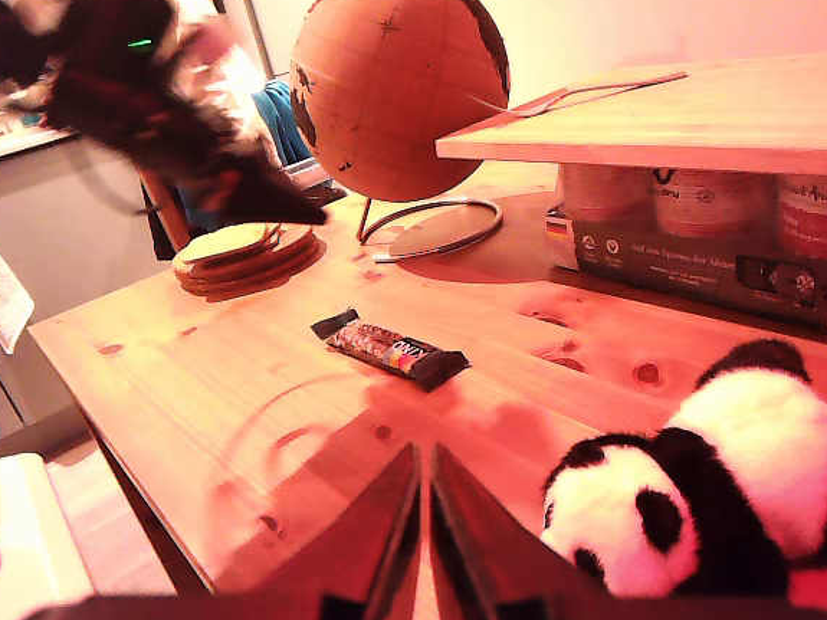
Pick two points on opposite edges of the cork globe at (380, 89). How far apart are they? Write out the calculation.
Real span ~ 23.6 cm
Edge pixels: (292, 89), (508, 89)
Apparent span = 508 - 292 = 216 px
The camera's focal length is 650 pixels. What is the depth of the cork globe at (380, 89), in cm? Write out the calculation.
Depth = focal length * real span / apparent span = 650 * 23.6 / 216 = 71.0 cm
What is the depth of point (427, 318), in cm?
61.8
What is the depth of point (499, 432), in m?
0.439
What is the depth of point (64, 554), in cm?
43.9
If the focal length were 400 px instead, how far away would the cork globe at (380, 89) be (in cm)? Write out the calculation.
Depth = focal length * real span / apparent span = 400 * 23.6 / 216 = 43.7 cm
